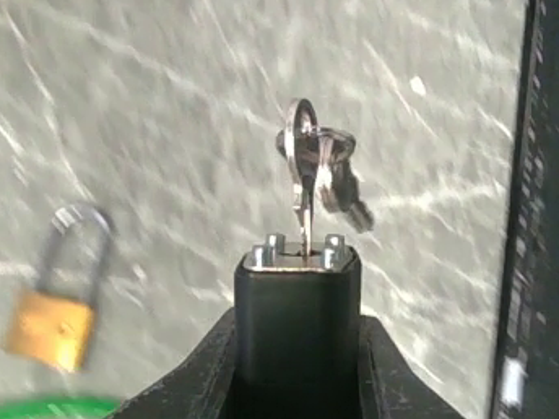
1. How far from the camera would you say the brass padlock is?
About 19.4 inches from the camera.
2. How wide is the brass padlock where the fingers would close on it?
roughly 2.0 inches
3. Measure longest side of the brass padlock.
It measures roughly 4.6 inches.
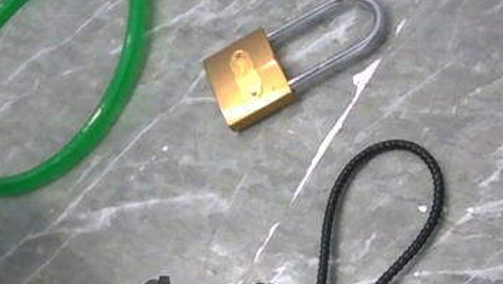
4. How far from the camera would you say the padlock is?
About 15.1 inches from the camera.
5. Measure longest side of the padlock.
It measures roughly 4.5 inches.
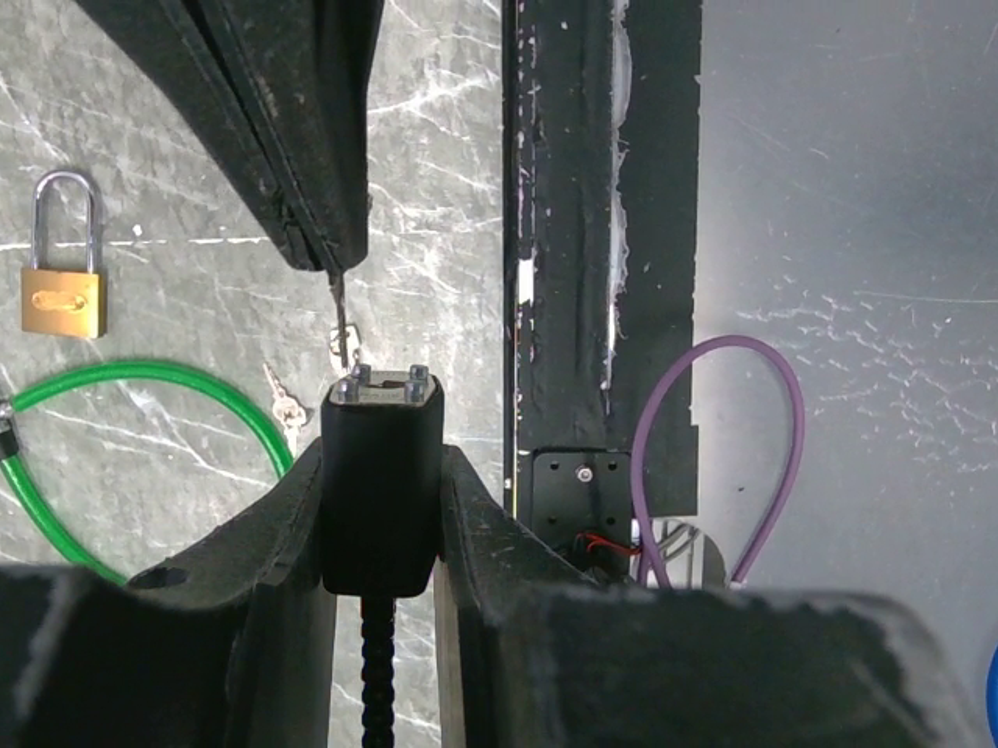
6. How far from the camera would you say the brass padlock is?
About 18.4 inches from the camera.
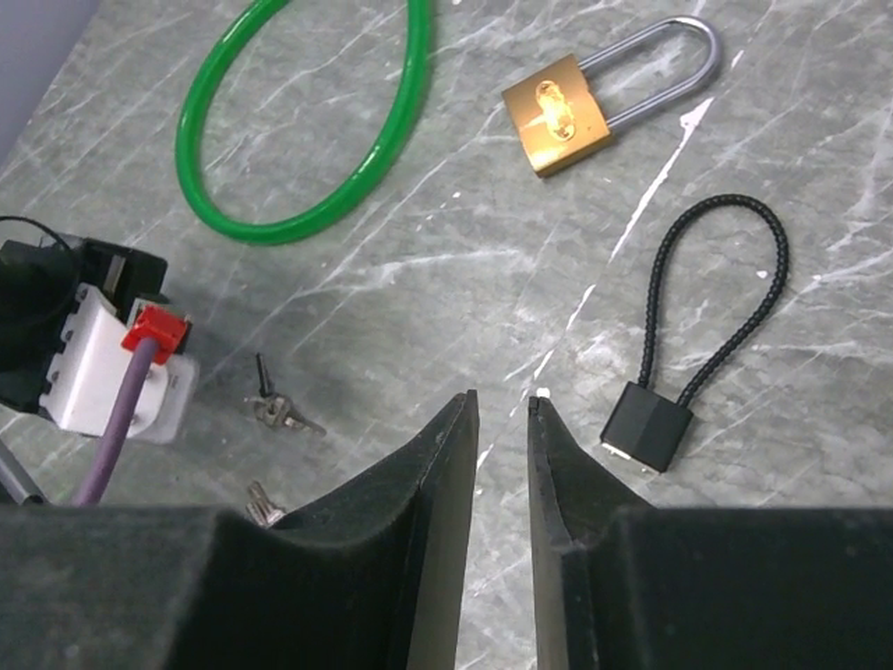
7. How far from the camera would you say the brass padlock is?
About 12.7 inches from the camera.
